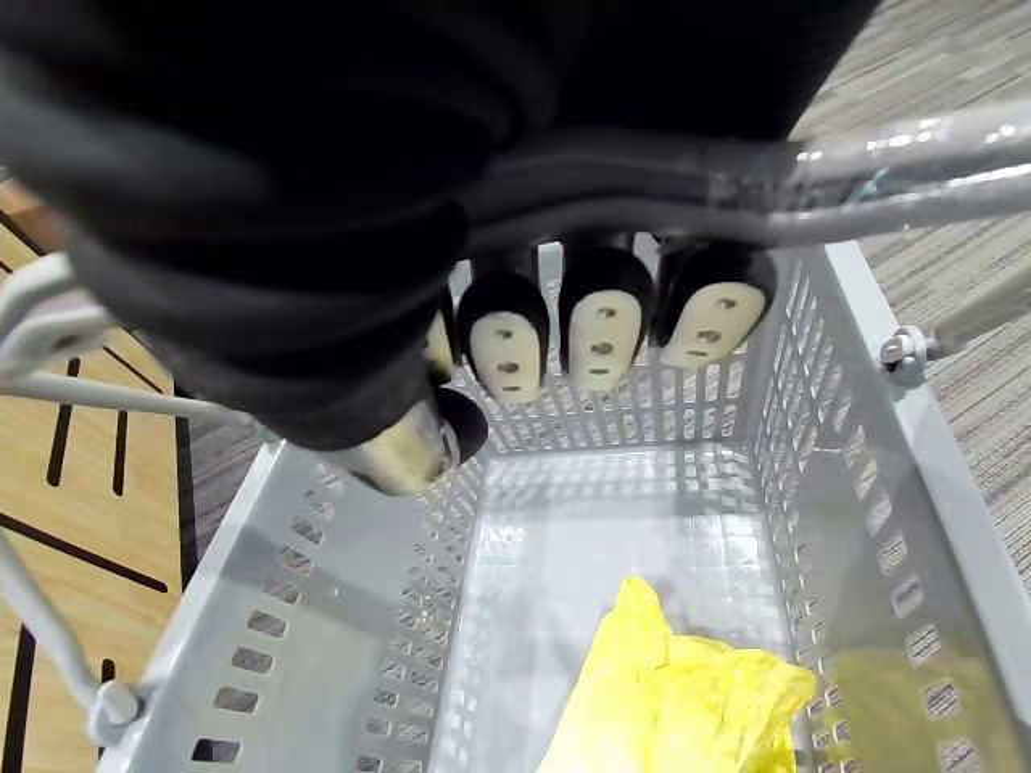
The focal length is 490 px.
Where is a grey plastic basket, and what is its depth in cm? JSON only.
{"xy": [356, 628], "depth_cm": 25.2}
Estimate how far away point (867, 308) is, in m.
0.174
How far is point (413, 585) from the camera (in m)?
0.306
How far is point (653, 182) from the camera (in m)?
0.069
